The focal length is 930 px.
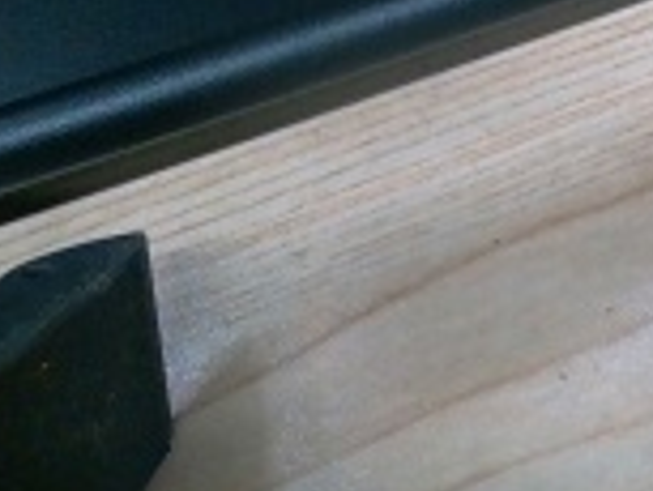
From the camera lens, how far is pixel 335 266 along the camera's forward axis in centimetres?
13.6

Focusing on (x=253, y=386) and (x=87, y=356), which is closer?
(x=87, y=356)

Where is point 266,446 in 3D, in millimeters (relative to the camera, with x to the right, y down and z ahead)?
(-7, 27, 128)

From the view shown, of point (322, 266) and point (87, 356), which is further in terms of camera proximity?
point (322, 266)

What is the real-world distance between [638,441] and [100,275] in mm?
71

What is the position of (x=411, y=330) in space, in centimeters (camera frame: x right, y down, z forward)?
(1.2, 1.2, 13.0)

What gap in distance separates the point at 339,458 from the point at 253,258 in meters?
0.03

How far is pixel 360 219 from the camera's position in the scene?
13.8cm

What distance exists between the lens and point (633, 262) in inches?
5.01

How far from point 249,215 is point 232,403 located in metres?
0.03

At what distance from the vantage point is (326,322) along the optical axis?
13.3 centimetres

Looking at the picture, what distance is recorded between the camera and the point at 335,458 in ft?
0.41

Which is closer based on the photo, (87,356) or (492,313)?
(87,356)

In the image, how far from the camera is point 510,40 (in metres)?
0.14

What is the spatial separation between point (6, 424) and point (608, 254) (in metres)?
0.08

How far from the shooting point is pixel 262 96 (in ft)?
0.43

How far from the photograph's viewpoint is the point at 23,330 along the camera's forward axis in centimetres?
8.1

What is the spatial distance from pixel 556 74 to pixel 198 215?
0.192 feet

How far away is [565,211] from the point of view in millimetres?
132

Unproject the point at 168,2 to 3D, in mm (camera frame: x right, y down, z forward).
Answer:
(-22, -34, 136)

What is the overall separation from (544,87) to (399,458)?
6.0cm
